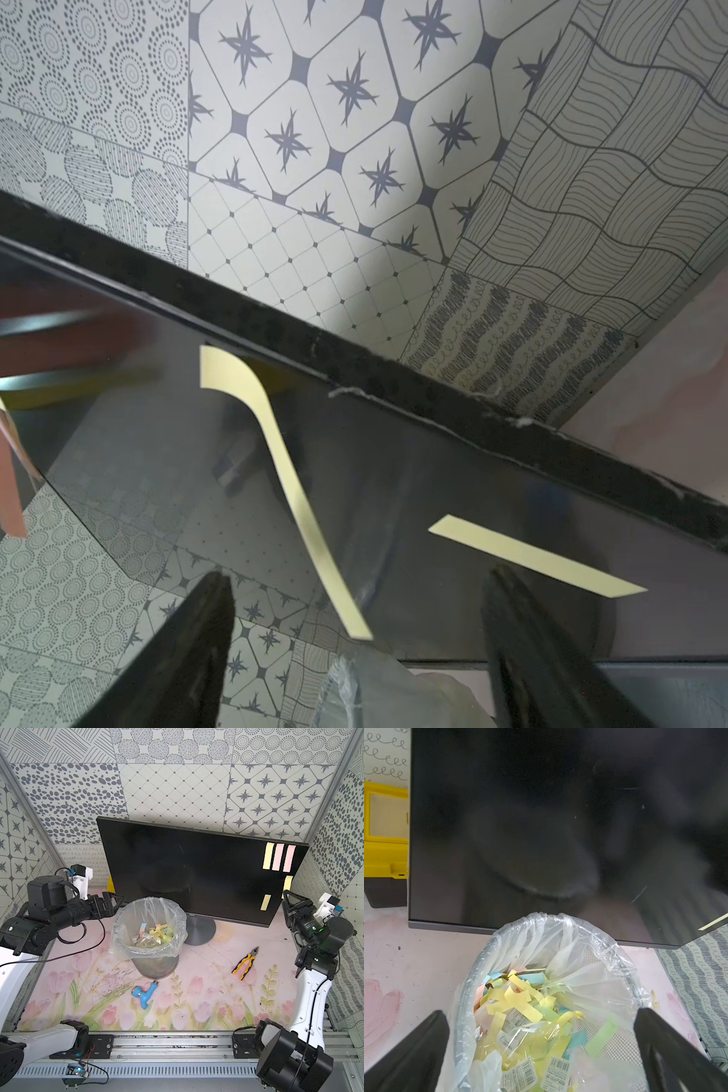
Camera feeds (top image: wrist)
the curled yellow sticky note located at (279, 454) depth (from camera):
134 millimetres
the curled yellow sticky note located at (279, 454) in-plane fingertip correction:
left 25 millimetres and up 1 millimetre
